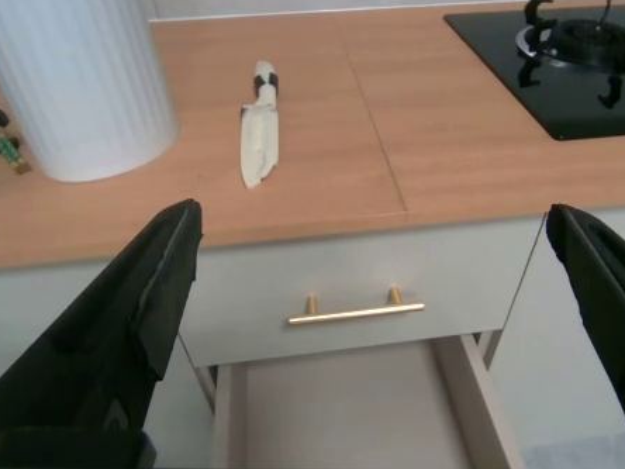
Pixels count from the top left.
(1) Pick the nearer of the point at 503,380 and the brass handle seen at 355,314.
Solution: the brass handle seen at 355,314
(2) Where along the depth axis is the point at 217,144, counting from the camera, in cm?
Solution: 43.9 centimetres
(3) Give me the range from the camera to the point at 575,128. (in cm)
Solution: 42.3 centimetres
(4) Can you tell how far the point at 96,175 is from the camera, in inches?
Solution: 15.9 inches
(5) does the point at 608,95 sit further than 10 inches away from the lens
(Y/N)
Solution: Y
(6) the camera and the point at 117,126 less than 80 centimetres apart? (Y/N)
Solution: Y
